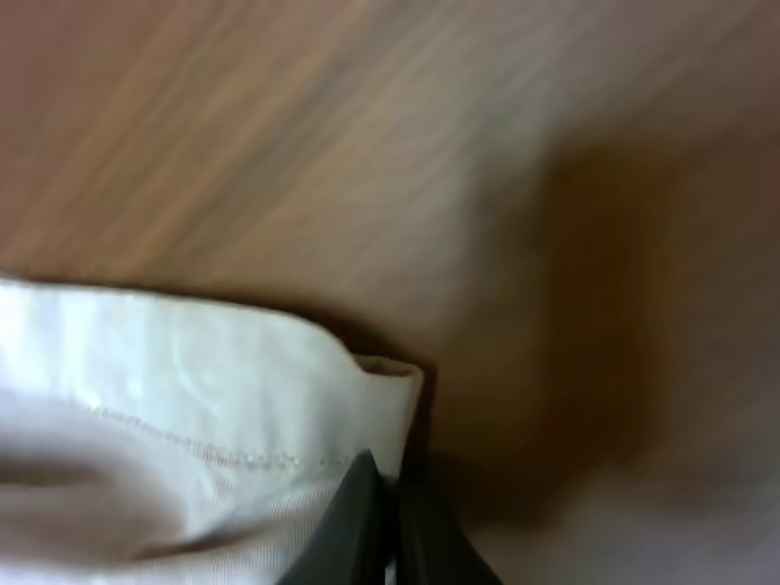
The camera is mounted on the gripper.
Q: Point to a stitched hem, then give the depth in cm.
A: (117, 407), 12.4cm
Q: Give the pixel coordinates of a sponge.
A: no sponge in view
